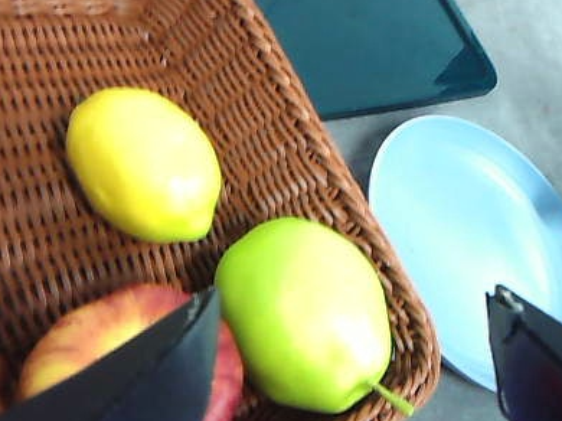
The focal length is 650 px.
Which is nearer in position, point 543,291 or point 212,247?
point 212,247

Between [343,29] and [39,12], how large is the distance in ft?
0.717

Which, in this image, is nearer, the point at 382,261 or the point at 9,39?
the point at 382,261

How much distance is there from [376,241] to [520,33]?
16.14 inches

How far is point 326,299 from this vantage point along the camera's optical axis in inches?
10.51

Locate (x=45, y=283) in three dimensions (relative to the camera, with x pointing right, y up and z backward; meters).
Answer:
(-0.098, -0.030, -0.293)

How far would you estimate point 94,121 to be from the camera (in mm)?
291

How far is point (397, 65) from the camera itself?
498 millimetres

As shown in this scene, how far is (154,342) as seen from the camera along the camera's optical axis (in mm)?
108

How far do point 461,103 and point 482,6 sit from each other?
0.492ft

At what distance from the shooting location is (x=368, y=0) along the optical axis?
0.520 m

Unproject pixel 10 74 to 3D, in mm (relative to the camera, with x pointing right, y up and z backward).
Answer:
(-129, 66, -332)

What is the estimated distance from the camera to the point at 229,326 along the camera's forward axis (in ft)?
0.912

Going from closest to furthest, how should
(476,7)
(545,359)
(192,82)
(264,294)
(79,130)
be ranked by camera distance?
(545,359)
(264,294)
(79,130)
(192,82)
(476,7)

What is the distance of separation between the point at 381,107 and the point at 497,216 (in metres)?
0.121

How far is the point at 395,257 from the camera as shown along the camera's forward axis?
12.64 inches

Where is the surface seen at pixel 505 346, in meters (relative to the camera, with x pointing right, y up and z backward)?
(0.040, -0.025, -0.116)

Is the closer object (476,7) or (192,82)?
(192,82)

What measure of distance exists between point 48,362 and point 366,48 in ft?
1.139

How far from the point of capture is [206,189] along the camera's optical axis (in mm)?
293

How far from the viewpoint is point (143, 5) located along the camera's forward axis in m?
0.385

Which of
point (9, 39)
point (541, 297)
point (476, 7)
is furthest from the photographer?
point (476, 7)

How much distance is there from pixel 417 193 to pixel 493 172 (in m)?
0.093
